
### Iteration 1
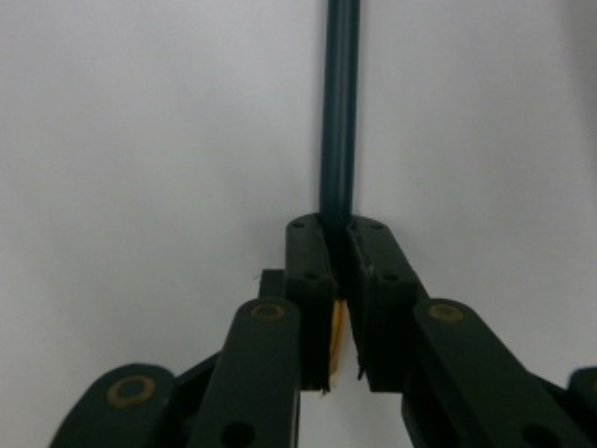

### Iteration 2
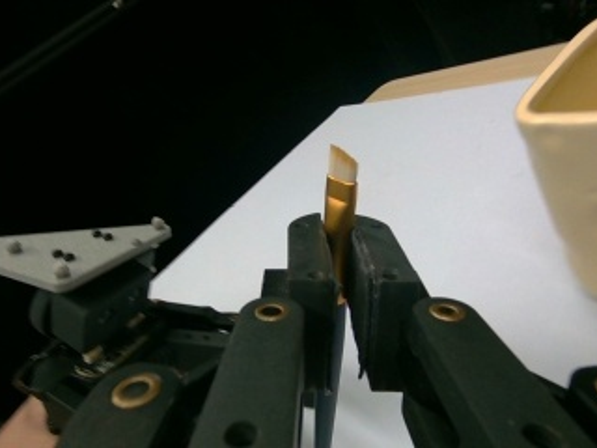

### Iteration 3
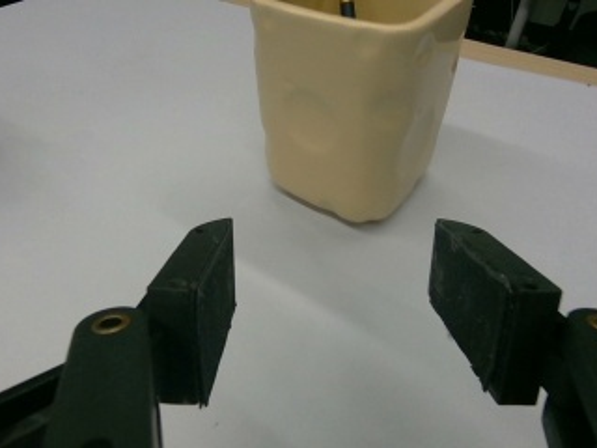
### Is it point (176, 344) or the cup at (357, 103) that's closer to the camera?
Point (176, 344)

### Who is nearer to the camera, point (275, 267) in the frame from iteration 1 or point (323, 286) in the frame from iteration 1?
Point (323, 286) in the frame from iteration 1

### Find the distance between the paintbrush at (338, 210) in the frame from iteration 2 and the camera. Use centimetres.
10.0 cm

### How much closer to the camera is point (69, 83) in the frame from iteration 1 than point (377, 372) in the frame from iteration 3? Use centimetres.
7.7 cm

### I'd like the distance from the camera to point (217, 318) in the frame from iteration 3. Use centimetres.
8.3 cm

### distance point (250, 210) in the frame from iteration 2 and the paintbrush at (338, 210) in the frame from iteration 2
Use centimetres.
45.6 cm

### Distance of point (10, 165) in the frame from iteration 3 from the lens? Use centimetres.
27.7 cm

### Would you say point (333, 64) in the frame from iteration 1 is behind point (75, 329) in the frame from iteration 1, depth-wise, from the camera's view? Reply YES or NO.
NO

